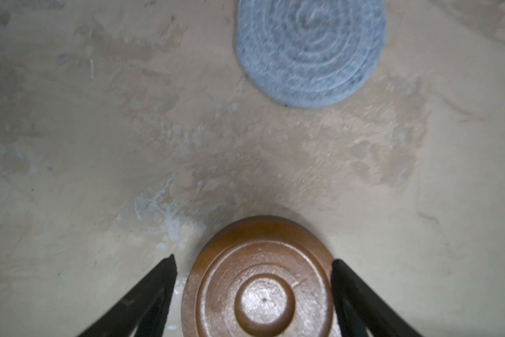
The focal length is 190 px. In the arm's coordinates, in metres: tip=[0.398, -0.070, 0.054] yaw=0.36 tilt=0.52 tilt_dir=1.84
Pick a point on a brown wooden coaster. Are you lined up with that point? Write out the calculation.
Brown wooden coaster: pixel (258, 287)
Going straight down, the gripper lands at: (248, 248)
Gap right in the image ≈ 0.007 m
Gap up in the image ≈ -0.027 m
Image right, in the arm's axes = (cos(yaw), sin(yaw)) = (cos(0.36), sin(0.36)) = (0.936, 0.352)
Image up, in the arm's axes = (-sin(yaw), cos(yaw)) = (-0.352, 0.936)
Move = gap right · image right + gap up · image up = 0.007 · (0.936, 0.352) + (-0.027) · (-0.352, 0.936) = (0.016, -0.023) m
Goal = tip + move = (0.398, -0.070) + (0.016, -0.023) = (0.414, -0.093) m
Distance to move = √(0.016² + (-0.023)²) = 0.028 m
Lined up (within 0.02 m)? 0.028 ≥ 0.02, so no
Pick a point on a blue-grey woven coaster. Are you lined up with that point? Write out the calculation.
Blue-grey woven coaster: pixel (309, 46)
Going straight down, the gripper lands at: (248, 248)
Gap right in the image ≈ 0.042 m
Gap up in the image ≈ 0.128 m
Image right, in the arm's axes = (cos(yaw), sin(yaw)) = (cos(0.36), sin(0.36)) = (0.936, 0.352)
Image up, in the arm's axes = (-sin(yaw), cos(yaw)) = (-0.352, 0.936)
Move = gap right · image right + gap up · image up = 0.042 · (0.936, 0.352) + 0.128 · (-0.352, 0.936) = (-0.006, 0.135) m
Goal = tip + move = (0.398, -0.070) + (-0.006, 0.135) = (0.392, 0.065) m
Distance to move = √((-0.006)² + 0.135²) = 0.135 m
Lined up (within 0.02 m)? 0.135 ≥ 0.02, so no
